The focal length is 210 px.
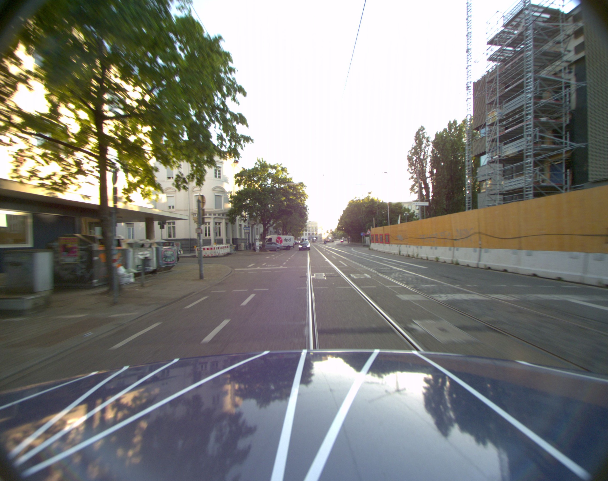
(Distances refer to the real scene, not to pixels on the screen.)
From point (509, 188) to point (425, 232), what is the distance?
31.6 ft

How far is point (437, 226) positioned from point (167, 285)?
613 inches

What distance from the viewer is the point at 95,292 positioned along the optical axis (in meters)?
7.07

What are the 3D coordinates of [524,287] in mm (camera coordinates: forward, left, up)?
(7174, -7364, -1494)

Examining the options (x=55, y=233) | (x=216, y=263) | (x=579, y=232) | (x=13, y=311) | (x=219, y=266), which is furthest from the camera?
(x=216, y=263)

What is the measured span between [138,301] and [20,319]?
2090 mm

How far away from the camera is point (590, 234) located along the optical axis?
21.6 feet

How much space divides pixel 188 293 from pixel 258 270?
5.38 m

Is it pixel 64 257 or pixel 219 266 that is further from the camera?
pixel 219 266

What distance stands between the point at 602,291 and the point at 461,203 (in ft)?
148

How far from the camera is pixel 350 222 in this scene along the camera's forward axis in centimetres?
5489

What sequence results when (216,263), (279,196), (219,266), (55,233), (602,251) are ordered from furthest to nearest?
(279,196)
(216,263)
(219,266)
(55,233)
(602,251)

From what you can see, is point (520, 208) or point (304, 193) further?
point (304, 193)

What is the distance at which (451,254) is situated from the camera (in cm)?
1301

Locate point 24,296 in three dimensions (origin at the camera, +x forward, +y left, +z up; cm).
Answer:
(487, 642, -121)

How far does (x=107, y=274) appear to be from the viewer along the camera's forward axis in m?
6.30

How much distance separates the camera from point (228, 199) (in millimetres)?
28679

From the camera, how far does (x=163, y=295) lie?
7017 millimetres

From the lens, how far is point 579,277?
687 cm

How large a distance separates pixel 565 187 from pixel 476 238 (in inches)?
558

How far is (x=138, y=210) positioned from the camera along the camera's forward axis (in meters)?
11.2

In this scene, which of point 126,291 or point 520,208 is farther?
point 520,208

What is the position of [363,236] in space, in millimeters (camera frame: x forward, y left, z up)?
(53167, -14611, 1683)
